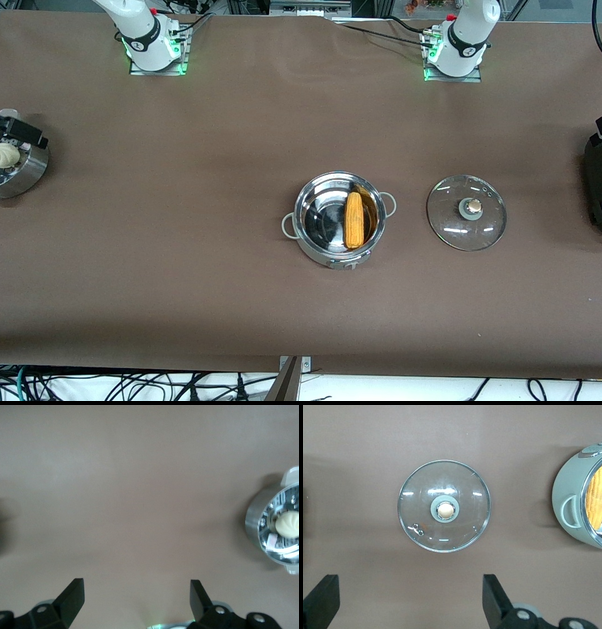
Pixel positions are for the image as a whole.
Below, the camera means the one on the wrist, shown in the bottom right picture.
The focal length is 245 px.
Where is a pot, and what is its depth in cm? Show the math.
Pixel: (570, 492)
Edges: (589, 446), (589, 544)
Size in pixels = 544 - 446 = 98 px
Real size ≈ 22.6 cm
Depth = focal length × real size / size in pixels = 245 × 22.6 / 98 = 56.5 cm
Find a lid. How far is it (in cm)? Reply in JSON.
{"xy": [444, 506], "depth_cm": 60.1}
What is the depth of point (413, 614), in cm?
65.3
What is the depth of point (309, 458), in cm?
62.0
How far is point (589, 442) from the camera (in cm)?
63.1
